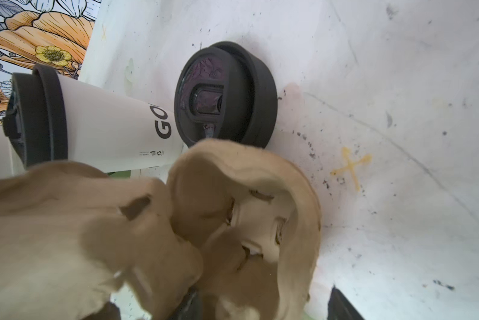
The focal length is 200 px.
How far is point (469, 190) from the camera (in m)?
0.097
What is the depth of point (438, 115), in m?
0.102
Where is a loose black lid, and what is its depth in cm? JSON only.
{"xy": [225, 92], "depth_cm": 13.1}
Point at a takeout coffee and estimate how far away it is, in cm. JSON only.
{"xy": [106, 127], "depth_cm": 17.4}
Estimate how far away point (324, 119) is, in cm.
13.7
